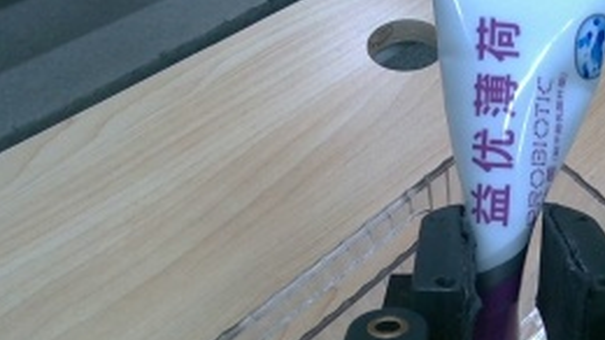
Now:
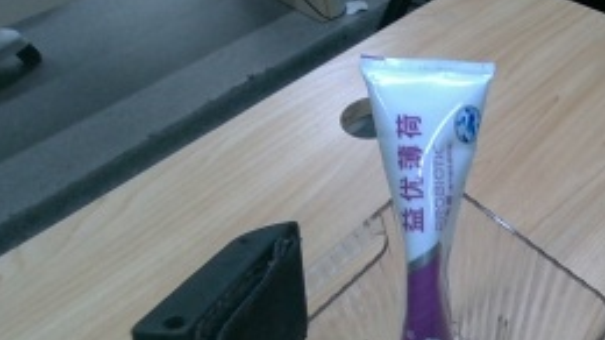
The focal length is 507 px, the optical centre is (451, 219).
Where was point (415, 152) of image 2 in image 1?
[505, 87]
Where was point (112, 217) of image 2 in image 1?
[81, 145]
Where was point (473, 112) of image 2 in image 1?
[604, 27]
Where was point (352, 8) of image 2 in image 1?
out of view
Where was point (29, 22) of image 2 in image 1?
out of view
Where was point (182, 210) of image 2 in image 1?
[166, 143]
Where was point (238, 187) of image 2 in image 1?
[236, 119]
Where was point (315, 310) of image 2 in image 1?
[318, 323]
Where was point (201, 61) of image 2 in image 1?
out of view
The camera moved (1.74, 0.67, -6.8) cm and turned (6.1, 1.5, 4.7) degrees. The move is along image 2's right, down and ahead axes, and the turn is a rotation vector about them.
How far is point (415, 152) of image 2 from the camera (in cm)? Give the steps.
In image 1: (505, 87)
Lens distortion: small
Without the rotation = (505, 87) rotated by (-6.1, -1.5, -4.7) degrees = (482, 140)
Disparity in x = 482 - 415 = 67 px
Pixels from centre = 482 - 451 = 31 px
Depth = (focal length * move right - pixels from centre * move ahead) / disparity = (507 * 1.74 - 31 * (-6.8)) / 67 = (882.18 - (-210.8)) / 67 = 1092.98 / 67 = 16.3 cm
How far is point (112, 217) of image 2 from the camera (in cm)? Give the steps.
In image 1: (81, 145)
Lens distortion: small
Without the rotation = (81, 145) rotated by (-6.1, -1.5, -4.7) degrees = (60, 230)
Disparity in x = 60 - 112 = -52 px
Pixels from centre = 60 - 451 = -391 px
Depth = (focal length * move right - pixels from centre * move ahead) / disparity = (507 * 1.74 - (-391) * (-6.8)) / (-52) = (882.18 - 2658.8) / (-52) = -1776.62 / (-52) = 34.2 cm
